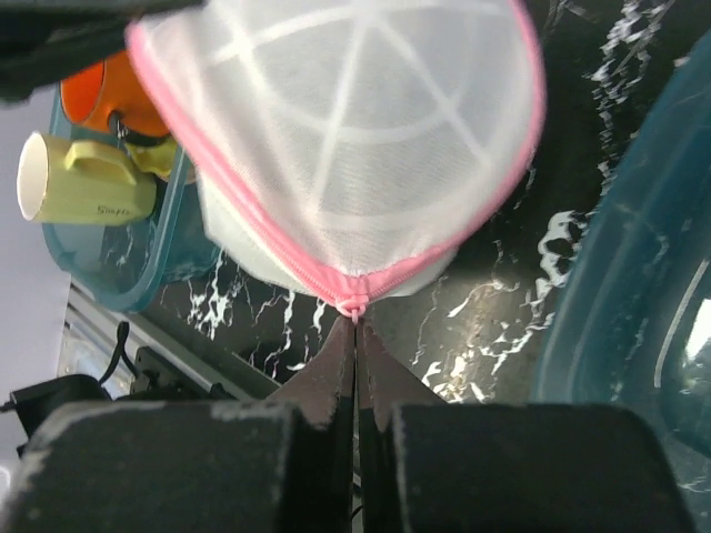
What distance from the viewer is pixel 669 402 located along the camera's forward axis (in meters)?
0.22

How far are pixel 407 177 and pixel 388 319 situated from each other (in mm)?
194

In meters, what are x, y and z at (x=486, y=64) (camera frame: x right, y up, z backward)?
(0.042, 0.068, -0.143)

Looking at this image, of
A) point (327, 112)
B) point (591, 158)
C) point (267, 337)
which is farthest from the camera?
point (267, 337)

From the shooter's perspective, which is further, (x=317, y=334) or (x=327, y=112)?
(x=317, y=334)

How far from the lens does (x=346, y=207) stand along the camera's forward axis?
13.4cm

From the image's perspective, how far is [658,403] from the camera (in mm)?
225

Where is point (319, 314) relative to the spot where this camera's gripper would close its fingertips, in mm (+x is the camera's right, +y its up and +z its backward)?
(-31, -16, -207)

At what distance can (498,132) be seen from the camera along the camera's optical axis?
0.14 meters

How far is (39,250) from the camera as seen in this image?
0.58m

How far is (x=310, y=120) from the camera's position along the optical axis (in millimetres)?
134

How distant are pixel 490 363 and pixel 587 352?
0.10m

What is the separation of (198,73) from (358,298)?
8.6cm

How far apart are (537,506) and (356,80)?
0.13 meters

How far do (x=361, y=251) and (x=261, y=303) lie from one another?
279 mm

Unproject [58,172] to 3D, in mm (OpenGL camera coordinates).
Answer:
(-274, 90, -391)

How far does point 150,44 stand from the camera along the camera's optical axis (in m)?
0.14

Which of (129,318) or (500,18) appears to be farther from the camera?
(129,318)

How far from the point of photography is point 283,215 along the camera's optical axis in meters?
0.13

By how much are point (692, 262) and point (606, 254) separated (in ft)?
0.28

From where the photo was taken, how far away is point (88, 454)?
0.103 ft

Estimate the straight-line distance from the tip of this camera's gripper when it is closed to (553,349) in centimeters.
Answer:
9.0

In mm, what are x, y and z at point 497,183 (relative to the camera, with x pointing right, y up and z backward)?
(45, 29, -142)

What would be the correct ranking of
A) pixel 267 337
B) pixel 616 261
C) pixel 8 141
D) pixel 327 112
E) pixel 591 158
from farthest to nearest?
pixel 8 141, pixel 267 337, pixel 591 158, pixel 616 261, pixel 327 112

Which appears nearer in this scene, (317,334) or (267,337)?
(317,334)

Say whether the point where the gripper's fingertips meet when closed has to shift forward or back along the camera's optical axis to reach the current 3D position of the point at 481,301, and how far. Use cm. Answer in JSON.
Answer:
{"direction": "forward", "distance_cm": 13.0}

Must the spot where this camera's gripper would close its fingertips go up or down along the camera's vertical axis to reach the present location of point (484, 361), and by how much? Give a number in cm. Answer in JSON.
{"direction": "down", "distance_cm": 3.8}
